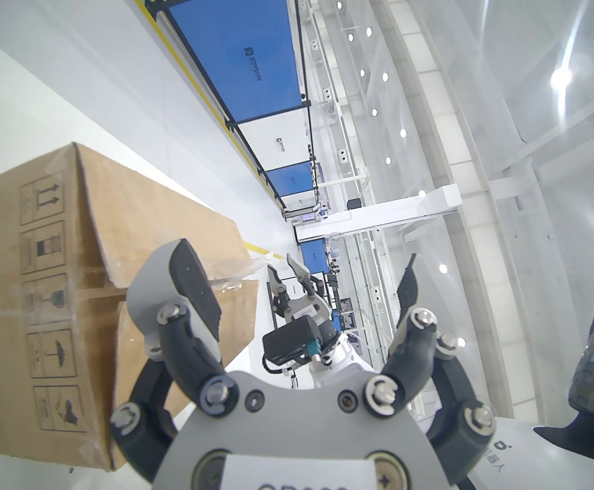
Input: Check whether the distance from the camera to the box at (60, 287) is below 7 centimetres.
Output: Nope.
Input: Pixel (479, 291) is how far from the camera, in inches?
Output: 201.2
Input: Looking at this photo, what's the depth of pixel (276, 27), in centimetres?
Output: 185.4
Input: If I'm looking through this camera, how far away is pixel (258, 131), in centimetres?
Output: 308.5
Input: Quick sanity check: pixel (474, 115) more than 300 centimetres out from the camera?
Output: Yep.
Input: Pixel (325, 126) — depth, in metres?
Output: 6.332
